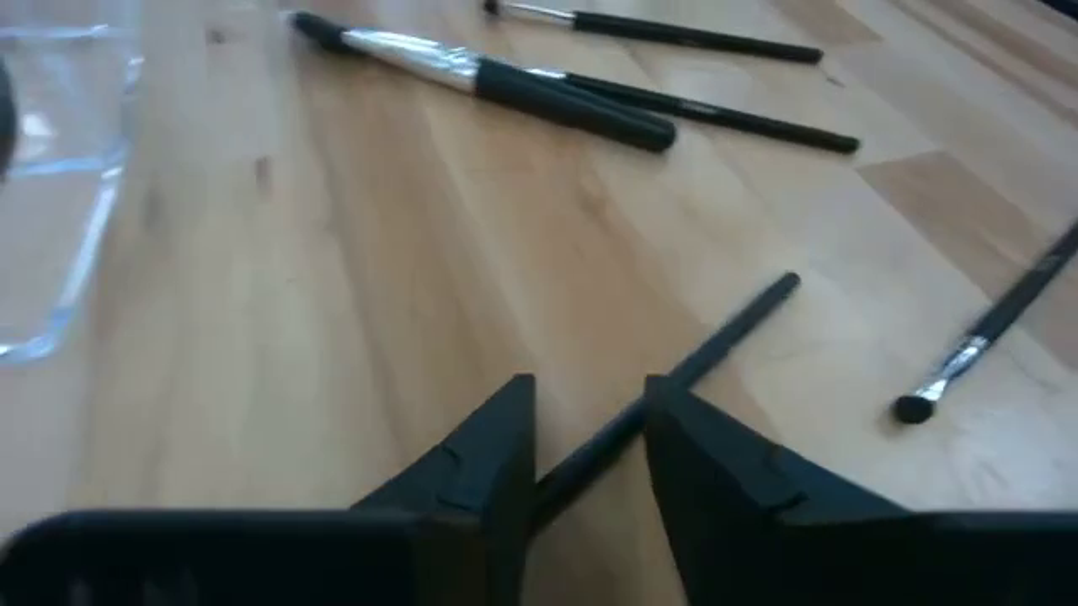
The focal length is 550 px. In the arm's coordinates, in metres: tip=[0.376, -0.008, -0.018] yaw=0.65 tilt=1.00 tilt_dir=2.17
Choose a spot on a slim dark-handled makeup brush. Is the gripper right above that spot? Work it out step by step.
Slim dark-handled makeup brush: pixel (716, 352)
Spot straight below the gripper: (593, 403)
Offset right in the image ≈ 0.027 m
Offset up in the image ≈ 0.011 m
Image right, in the arm's axes = (cos(yaw), sin(yaw)) = (cos(0.65), sin(0.65)) = (0.796, 0.605)
Image up, in the arm's axes = (-sin(yaw), cos(yaw)) = (-0.605, 0.796)
Move = offset right × image right + offset up × image up = 0.027 × (0.796, 0.605) + 0.011 × (-0.605, 0.796) = (0.015, 0.025) m
Goal = tip + move = (0.376, -0.008) + (0.015, 0.025) = (0.391, 0.017) m
Length of the move = √(0.015² + 0.025²) = 0.029 m
Lined up (within 0.02 m)? 0.029 ≥ 0.02, so no
